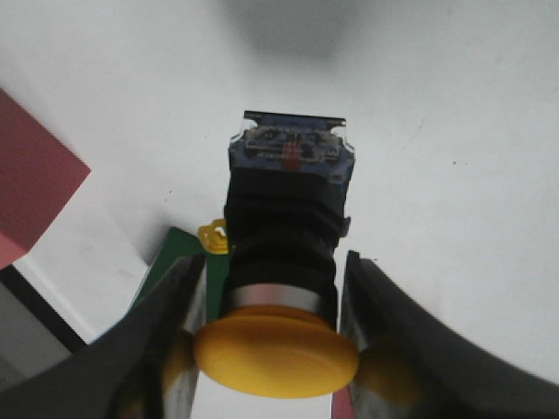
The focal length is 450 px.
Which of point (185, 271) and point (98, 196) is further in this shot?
point (98, 196)

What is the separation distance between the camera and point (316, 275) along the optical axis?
0.104 m

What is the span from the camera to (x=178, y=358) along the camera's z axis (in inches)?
3.63

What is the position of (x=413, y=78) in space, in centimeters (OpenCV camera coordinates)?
(5.1, -5.0, 16.9)

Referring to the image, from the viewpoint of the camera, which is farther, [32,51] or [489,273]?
[489,273]

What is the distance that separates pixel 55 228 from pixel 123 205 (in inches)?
2.23

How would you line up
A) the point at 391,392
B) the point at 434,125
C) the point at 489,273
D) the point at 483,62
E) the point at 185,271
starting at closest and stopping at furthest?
the point at 391,392, the point at 185,271, the point at 483,62, the point at 434,125, the point at 489,273

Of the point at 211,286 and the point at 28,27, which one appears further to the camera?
the point at 211,286

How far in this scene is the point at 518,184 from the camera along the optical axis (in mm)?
194

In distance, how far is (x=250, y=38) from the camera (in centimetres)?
17.1

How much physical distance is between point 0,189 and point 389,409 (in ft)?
0.608

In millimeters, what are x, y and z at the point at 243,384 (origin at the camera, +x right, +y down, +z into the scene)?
(-8, 37, 99)

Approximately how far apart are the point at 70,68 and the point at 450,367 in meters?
0.192

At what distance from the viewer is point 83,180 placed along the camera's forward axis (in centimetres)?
23.1

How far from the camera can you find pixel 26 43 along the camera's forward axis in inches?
7.51

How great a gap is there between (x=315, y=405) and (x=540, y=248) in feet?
0.767

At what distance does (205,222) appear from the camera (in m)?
0.248

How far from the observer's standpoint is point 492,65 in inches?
6.33

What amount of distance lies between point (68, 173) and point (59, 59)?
2.27 inches

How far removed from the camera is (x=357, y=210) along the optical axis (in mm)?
222

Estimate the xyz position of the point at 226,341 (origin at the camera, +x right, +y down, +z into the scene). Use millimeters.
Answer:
(-11, 26, 92)

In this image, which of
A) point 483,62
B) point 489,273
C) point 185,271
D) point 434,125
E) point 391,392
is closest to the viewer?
point 391,392

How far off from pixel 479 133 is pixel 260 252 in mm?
118
